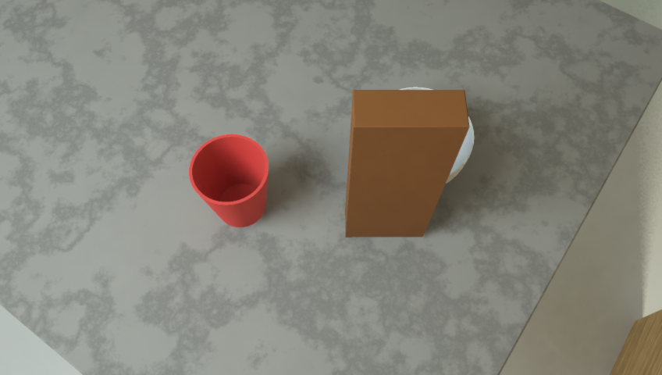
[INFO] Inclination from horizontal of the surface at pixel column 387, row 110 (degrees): 0
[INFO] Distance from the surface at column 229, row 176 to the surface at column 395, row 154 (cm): 23
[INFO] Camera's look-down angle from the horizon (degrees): 65
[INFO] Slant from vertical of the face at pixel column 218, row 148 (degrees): 8
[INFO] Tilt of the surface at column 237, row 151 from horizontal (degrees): 82
